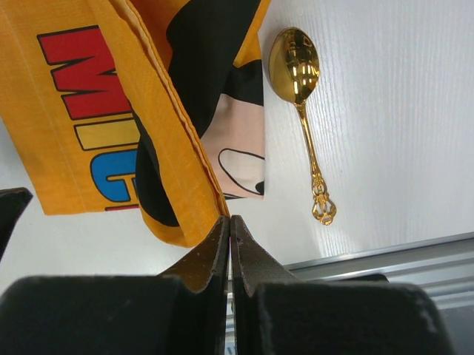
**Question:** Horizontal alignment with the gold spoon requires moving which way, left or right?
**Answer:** right

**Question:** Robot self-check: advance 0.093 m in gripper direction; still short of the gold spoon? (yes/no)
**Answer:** yes

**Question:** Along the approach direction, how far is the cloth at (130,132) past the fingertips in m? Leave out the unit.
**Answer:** 0.136

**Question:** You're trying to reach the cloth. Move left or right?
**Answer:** left

